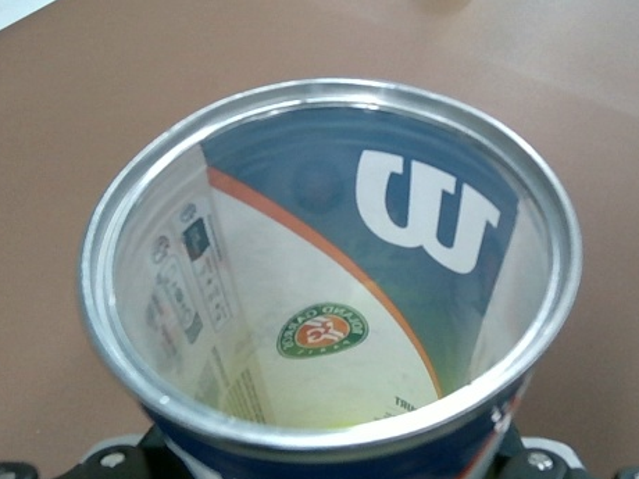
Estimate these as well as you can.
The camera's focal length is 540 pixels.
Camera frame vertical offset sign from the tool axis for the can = Up.
